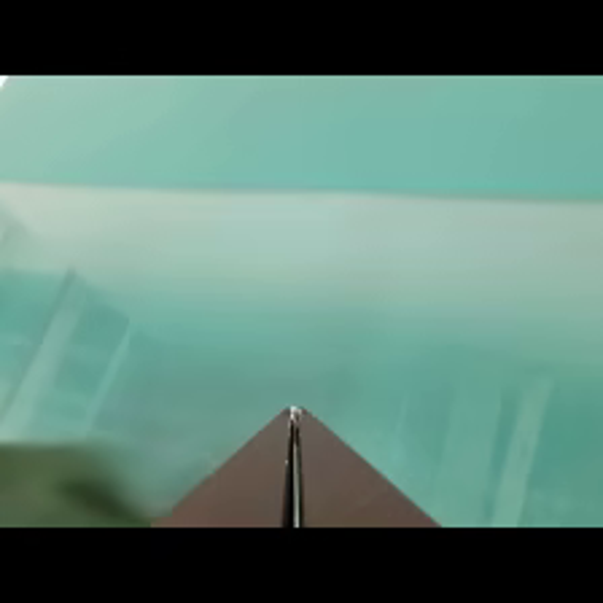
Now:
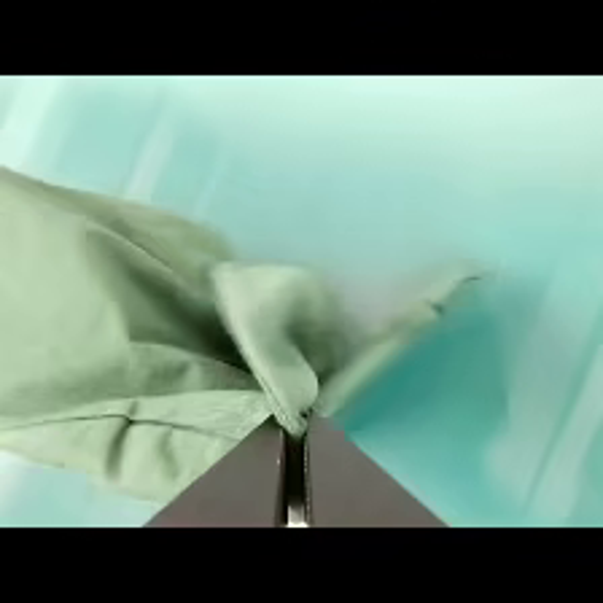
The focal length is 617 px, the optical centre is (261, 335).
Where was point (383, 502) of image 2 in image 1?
on the gripper
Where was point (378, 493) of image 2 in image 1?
on the gripper
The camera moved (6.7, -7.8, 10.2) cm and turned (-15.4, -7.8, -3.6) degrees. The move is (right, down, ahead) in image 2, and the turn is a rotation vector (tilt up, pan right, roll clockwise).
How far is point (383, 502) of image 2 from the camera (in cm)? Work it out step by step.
Match in image 1: it moves with the camera, so can't triangulate
Depth by eye ≈ 11.4 cm
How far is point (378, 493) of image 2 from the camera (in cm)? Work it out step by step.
Match in image 1: it moves with the camera, so can't triangulate
Depth by eye ≈ 11.8 cm
